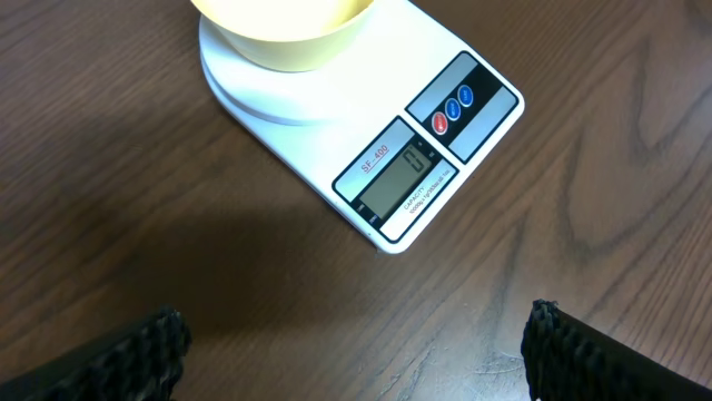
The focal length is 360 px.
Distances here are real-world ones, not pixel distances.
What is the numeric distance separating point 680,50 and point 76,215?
47.1cm

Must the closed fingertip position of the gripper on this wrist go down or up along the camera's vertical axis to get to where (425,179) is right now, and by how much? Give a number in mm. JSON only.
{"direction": "up", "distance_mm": 47}

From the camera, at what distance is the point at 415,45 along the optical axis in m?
0.26

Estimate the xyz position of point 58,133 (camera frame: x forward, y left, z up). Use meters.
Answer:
(0.251, 0.211, 0.048)

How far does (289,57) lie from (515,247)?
0.19 m

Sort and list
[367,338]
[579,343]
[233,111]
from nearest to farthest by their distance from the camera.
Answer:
1. [579,343]
2. [367,338]
3. [233,111]

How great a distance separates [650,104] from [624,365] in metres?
0.29

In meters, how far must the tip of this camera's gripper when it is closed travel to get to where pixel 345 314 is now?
0.14

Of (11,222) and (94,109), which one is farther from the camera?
(94,109)

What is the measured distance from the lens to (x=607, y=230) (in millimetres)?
247

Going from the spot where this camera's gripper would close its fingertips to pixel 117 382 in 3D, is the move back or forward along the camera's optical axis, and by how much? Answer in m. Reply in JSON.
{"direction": "back", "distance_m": 0.023}

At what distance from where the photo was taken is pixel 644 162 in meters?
0.26

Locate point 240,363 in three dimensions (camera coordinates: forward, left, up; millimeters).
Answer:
(215, 70, -97)

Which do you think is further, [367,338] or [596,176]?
[596,176]

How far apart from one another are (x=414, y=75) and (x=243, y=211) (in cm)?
14.9

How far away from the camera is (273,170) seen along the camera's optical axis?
0.25 metres

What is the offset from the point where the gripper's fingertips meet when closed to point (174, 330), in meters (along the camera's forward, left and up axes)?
(-0.001, 0.047, 0.000)

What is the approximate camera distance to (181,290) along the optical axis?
225 mm

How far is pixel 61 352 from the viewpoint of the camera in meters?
0.21

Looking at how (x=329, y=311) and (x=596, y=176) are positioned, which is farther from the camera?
(x=596, y=176)

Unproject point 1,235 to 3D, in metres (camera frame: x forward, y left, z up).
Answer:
(0.230, 0.229, -0.022)

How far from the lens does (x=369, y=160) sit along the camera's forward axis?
9.14 inches

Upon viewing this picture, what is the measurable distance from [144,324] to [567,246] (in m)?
0.25

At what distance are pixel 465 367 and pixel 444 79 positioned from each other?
7.41 inches

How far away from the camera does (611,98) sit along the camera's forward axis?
27.7cm

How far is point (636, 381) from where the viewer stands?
62mm

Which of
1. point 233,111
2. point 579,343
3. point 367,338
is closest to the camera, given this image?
point 579,343
